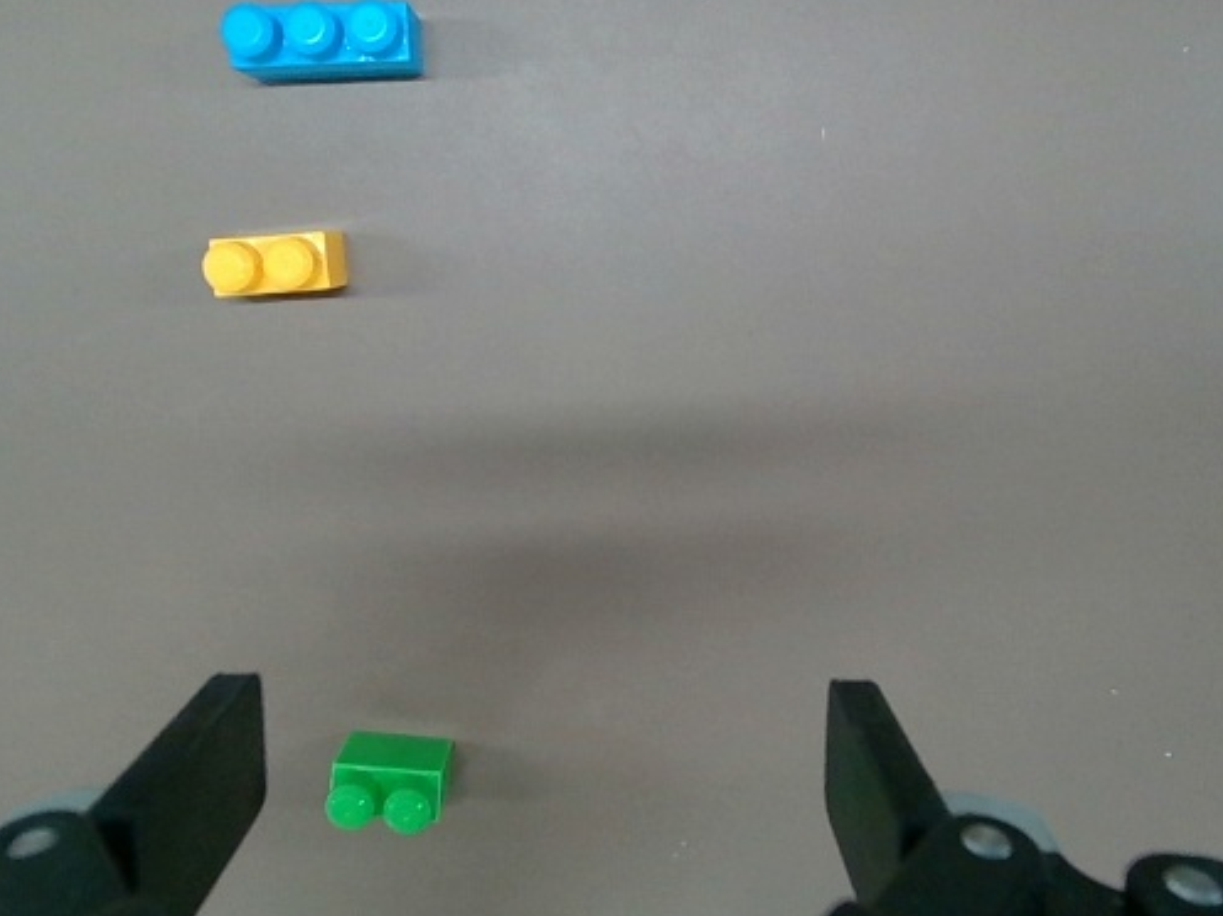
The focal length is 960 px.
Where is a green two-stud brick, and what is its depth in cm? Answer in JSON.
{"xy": [392, 781], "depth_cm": 53.3}
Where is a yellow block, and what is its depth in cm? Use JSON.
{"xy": [276, 264], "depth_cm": 49.6}
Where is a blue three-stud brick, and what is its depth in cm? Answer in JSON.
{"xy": [321, 38], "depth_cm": 48.4}
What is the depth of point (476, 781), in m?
0.575
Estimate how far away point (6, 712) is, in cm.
56.9
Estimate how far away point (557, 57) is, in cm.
53.5
